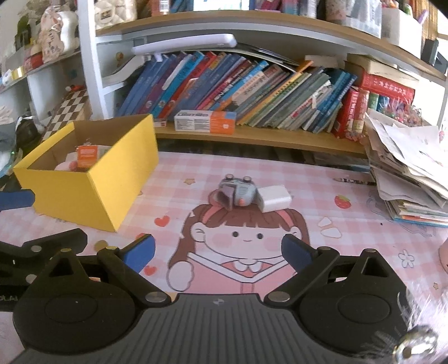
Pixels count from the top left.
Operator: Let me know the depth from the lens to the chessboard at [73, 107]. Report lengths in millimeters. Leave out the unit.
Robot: 477
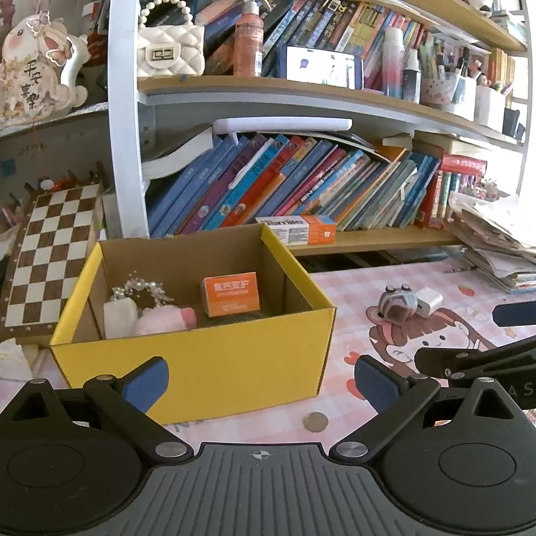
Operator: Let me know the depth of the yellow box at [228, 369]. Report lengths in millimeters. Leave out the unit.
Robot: 253
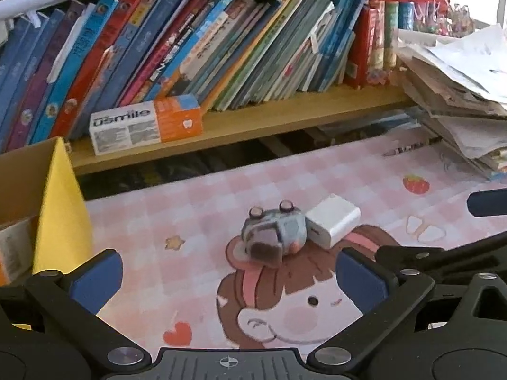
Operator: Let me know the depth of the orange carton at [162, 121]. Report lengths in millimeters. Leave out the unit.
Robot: 442
